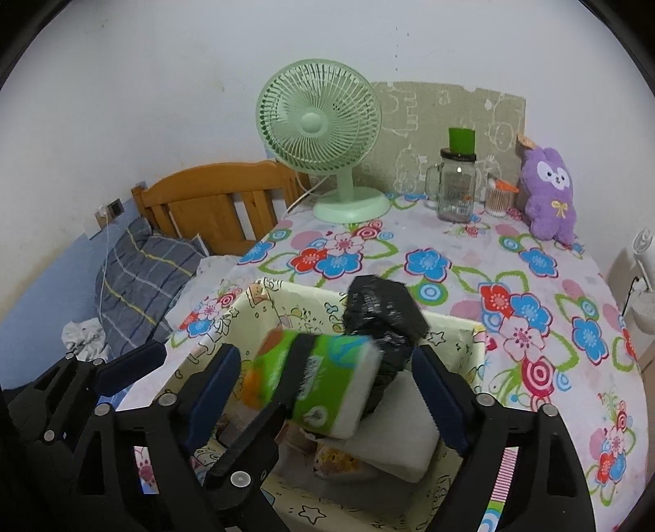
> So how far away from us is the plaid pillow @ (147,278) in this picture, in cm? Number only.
76.0
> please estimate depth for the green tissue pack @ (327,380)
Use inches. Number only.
4.6
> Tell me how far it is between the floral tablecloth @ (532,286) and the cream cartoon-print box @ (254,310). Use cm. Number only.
38.4
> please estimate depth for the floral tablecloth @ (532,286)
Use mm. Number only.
287
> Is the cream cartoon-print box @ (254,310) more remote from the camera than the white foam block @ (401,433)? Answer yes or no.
Yes
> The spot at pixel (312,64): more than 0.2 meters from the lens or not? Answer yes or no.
Yes
